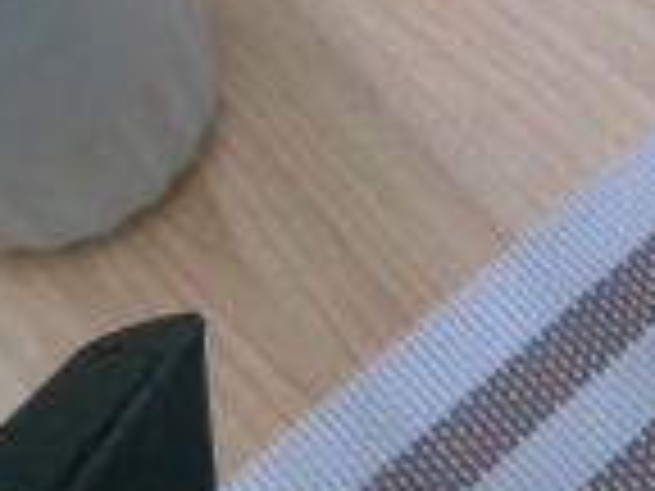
The depth of pixel [293, 334] is 16.5 cm.
From the lens, pixel [161, 143] is about 16.7 cm away.
Pixel [625, 356] appears at a camera distance of 15.3 cm.
Looking through the camera, pixel [220, 75] is about 19.1 cm away.
Taking depth into account, pixel [625, 356] and pixel [243, 138] are 7.8 cm apart.
Along the camera's viewing axis, pixel [275, 356] is 16.4 cm out.
